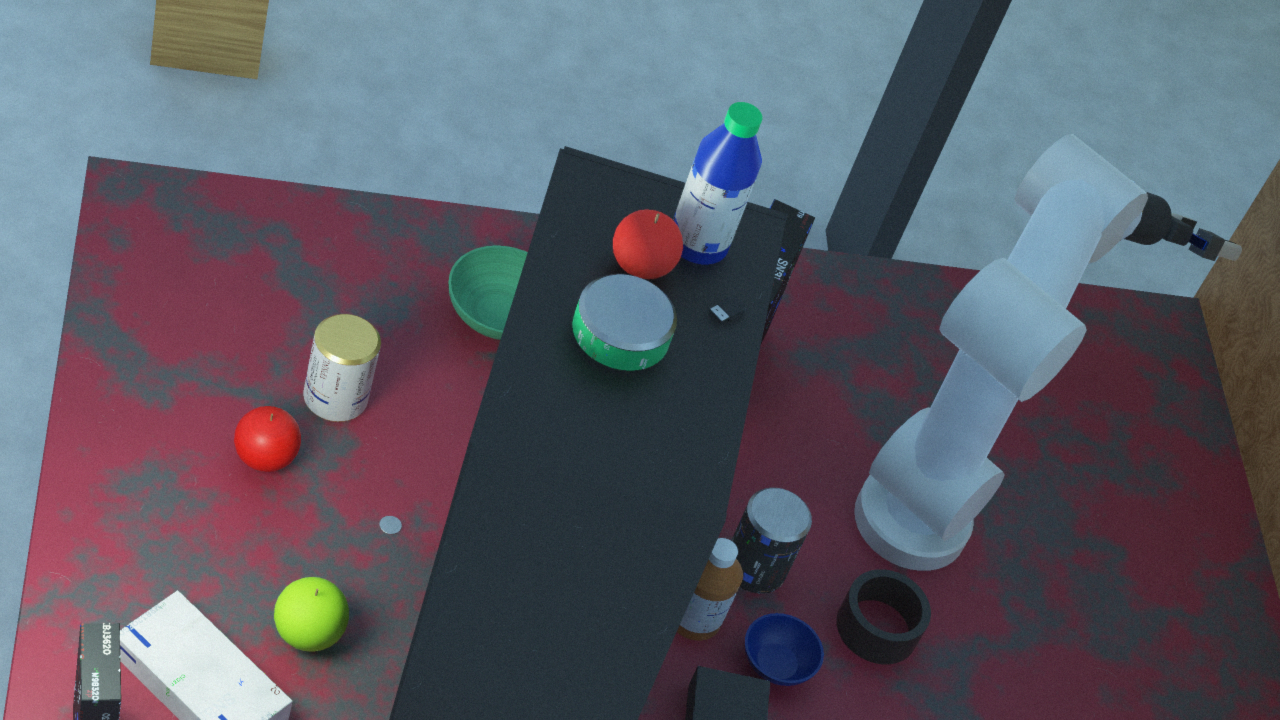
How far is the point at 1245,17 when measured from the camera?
4651 millimetres

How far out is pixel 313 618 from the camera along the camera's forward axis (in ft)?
7.762

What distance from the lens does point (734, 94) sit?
414.2cm

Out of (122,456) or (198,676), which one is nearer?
(198,676)

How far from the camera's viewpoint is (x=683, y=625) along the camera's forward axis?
2.526 m

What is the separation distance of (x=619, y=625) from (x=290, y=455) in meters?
0.656

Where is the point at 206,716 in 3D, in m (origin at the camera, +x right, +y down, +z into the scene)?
(-0.433, 0.356, 2.296)

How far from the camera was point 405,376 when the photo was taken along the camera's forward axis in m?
2.684

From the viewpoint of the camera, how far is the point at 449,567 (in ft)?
6.483

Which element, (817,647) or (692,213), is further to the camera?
(817,647)

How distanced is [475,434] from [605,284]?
0.186 meters

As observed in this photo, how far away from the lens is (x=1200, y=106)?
4.432 m

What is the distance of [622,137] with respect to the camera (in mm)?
4002

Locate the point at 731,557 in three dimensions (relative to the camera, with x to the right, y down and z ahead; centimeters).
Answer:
(9.8, 21.1, 245.9)

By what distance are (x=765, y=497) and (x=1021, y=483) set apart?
411 millimetres

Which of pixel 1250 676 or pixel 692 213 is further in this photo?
pixel 1250 676

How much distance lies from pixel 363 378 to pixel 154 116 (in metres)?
1.368

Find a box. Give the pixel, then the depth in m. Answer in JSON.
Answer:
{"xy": [98, 673], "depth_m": 2.164}
